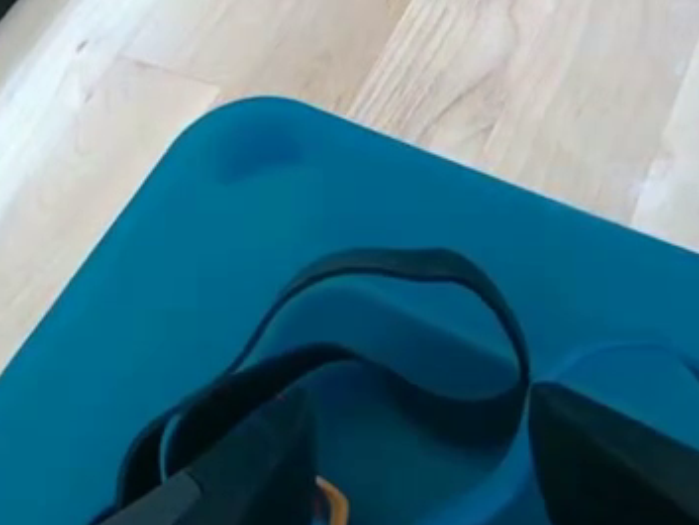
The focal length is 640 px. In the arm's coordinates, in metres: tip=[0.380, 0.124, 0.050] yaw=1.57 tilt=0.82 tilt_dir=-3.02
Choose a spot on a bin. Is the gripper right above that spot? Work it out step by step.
Bin: at (117, 286)
Where the gripper would land: (431, 467)
Error right in the image ≈ -0.089 m
Error up in the image ≈ 0.054 m
Image right, in the arm's axes = (cos(yaw), sin(yaw)) = (cos(1.57), sin(1.57)) = (0.001, 1.000)
Image up, in the arm's axes = (-sin(yaw), cos(yaw)) = (-1.000, 0.001)
Move = error right * image right + error up * image up = -0.089 * (0.001, 1.000) + 0.054 * (-1.000, 0.001) = (-0.054, -0.089) m
Target = tip + move = (0.380, 0.124) + (-0.054, -0.089) = (0.326, 0.035) m
Length of the move = sqrt((-0.054)^2 + (-0.089)^2) = 0.104 m
Lined up (within 0.02 m)? 0.104 >= 0.02, so no
